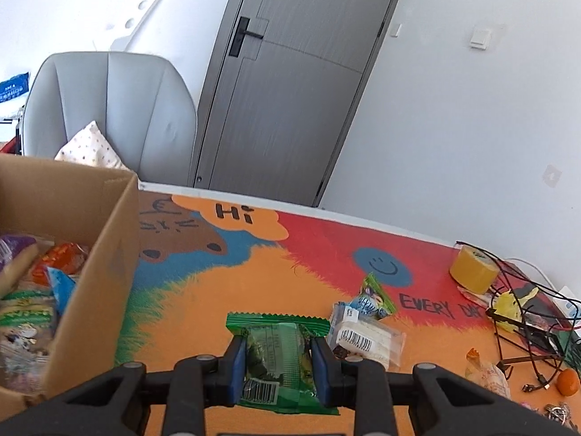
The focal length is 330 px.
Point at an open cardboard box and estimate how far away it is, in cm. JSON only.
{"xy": [105, 279], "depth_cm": 17.4}
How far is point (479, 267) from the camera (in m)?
0.465
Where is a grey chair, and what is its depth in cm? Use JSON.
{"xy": [110, 114], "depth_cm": 71.0}
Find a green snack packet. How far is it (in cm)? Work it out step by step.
Pixel: (275, 350)
Opposite edges: (281, 413), (283, 314)
Span in pixels = √((283 − 281)² + (413 − 314)²) = 99 px
Actual span ≈ 4.3 cm
Distance = focal length × actual span / span in pixels = 330 × 4.3 / 99 = 14.3 cm
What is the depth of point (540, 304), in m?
0.550
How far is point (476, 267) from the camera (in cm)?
46.8
